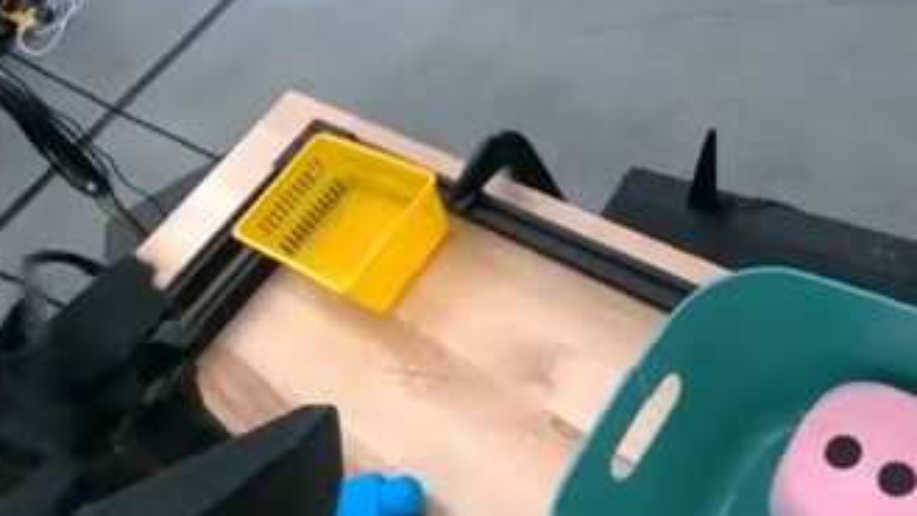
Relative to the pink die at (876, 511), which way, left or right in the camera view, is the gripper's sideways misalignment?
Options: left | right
left
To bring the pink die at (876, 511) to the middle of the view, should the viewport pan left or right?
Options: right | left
right
